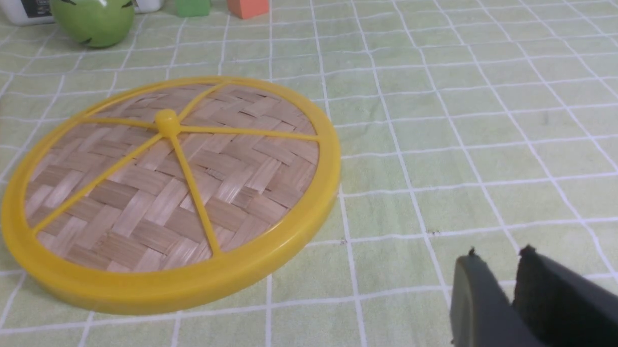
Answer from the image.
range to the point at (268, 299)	10.0 in
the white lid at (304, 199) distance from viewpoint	Not in the image
